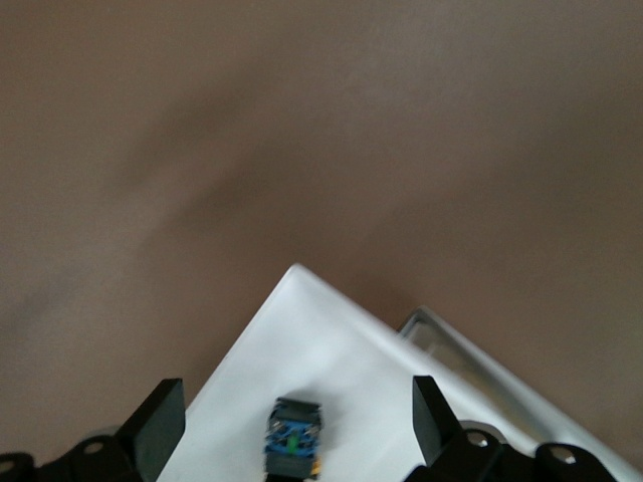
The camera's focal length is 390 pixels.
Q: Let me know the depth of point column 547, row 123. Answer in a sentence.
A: The image puts point column 547, row 123 at a depth of 470 millimeters.
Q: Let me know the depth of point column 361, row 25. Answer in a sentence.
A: The image puts point column 361, row 25 at a depth of 450 millimeters.
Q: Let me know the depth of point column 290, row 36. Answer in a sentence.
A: The image puts point column 290, row 36 at a depth of 449 millimeters.
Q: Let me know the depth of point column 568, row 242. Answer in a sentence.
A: The image puts point column 568, row 242 at a depth of 491 millimeters.
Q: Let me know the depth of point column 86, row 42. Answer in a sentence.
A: The image puts point column 86, row 42 at a depth of 442 millimeters.
